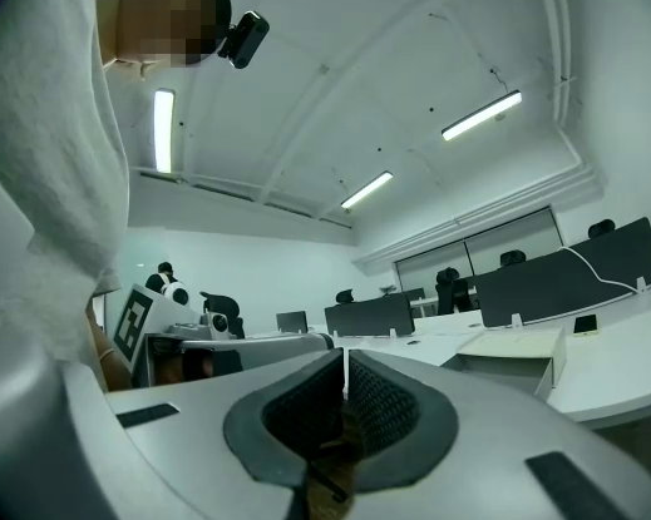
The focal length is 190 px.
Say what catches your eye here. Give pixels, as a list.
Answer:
- box (514,352)

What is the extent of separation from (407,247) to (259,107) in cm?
378.0

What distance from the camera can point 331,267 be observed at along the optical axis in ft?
14.912

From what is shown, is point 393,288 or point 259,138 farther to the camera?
point 393,288

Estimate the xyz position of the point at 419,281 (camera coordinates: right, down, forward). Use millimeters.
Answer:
(2221, 517, 4147)

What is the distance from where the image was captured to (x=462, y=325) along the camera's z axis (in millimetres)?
876

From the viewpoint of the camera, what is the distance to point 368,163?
3.304 metres

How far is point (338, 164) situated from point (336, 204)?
3.425 ft

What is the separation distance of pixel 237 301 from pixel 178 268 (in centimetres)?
114.2

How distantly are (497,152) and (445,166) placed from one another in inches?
40.41

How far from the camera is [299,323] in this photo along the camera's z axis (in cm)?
197.3

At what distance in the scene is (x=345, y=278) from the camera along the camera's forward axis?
4649 millimetres

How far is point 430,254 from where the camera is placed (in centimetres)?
392.0

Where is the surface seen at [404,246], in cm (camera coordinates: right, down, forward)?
(174.0, -30.3, 394.4)

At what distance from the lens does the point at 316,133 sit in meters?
2.595

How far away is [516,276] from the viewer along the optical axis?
53.2cm

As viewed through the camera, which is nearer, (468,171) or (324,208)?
(468,171)

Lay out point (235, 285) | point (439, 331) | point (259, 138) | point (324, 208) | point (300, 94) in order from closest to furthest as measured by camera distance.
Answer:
point (439, 331) → point (300, 94) → point (259, 138) → point (235, 285) → point (324, 208)
